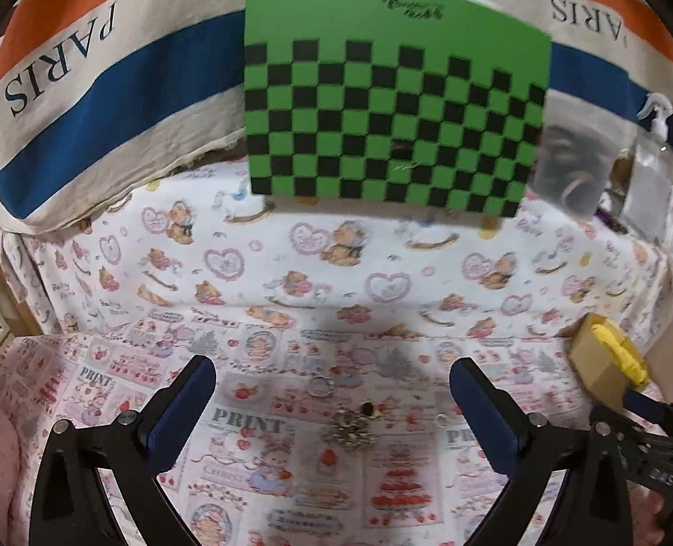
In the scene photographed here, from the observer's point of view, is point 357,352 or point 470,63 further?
point 357,352

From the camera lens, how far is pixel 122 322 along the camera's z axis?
0.809 feet

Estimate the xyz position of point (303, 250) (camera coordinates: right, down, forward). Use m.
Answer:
(-0.023, -0.016, 0.199)

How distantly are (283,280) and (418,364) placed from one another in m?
0.136

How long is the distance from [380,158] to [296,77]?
2.46 inches

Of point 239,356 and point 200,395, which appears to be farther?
point 239,356

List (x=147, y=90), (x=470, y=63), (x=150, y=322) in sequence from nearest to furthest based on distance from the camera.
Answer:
(x=470, y=63)
(x=147, y=90)
(x=150, y=322)

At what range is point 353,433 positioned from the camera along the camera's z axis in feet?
0.564

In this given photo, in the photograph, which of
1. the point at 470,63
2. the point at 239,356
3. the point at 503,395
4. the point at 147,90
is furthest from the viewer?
the point at 239,356

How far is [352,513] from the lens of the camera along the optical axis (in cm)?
12.3

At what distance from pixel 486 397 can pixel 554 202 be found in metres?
0.221

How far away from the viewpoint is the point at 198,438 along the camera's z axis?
153 millimetres

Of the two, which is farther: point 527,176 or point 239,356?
point 239,356

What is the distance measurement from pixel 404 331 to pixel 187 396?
0.209m

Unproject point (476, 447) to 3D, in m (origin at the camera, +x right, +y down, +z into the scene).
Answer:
(0.105, 0.130, 0.158)

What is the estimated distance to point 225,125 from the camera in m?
0.188

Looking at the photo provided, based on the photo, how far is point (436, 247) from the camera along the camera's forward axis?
19.3cm

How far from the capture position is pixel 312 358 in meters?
0.227

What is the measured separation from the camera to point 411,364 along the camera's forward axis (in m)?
0.226

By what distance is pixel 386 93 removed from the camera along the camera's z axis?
117 millimetres

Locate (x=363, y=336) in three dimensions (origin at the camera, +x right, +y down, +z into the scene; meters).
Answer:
(0.025, 0.058, 0.250)

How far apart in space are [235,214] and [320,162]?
78 mm

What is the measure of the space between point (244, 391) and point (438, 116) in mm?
225
